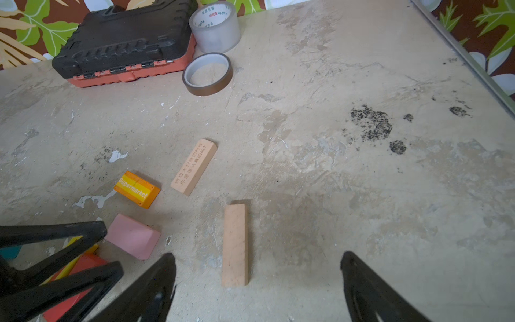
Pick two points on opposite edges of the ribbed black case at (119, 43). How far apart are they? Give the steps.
Physical size ≈ 26.1 cm
Opposite edges: (59, 53), (191, 33)
Size in pixels = √((191 − 59)² + (53 − 33)²) = 134 px
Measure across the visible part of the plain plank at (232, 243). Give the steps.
Physical size ≈ 2.8 cm
Opposite edges: (223, 243), (248, 243)
Size in pixels = 248 − 223 = 25 px
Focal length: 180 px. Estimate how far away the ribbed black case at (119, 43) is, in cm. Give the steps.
Distance = focal length × physical size / size in pixels = 180 × 26.1 / 134 = 35.1 cm
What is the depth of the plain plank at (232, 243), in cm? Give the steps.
Distance = focal length × physical size / size in pixels = 180 × 2.8 / 25 = 20.2 cm
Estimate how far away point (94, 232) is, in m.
0.166
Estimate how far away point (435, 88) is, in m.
0.254
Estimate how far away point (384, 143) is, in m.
0.231
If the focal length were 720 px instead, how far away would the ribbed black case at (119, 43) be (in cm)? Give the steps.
Distance = focal length × physical size / size in pixels = 720 × 26.1 / 134 = 140.2 cm
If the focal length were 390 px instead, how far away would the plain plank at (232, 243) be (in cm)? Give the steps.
Distance = focal length × physical size / size in pixels = 390 × 2.8 / 25 = 43.7 cm
